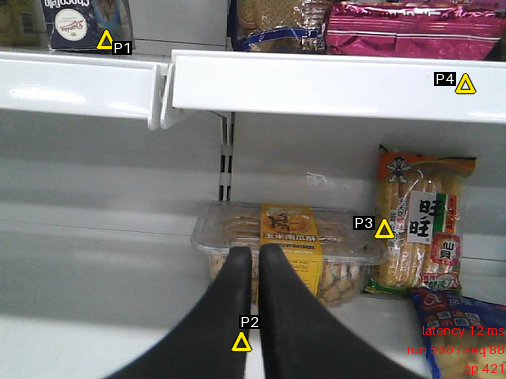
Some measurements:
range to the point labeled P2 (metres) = 0.070
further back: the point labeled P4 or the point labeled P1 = point labeled P1
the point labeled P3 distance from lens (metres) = 0.538
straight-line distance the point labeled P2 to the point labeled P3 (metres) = 0.504
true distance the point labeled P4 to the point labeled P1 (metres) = 0.278
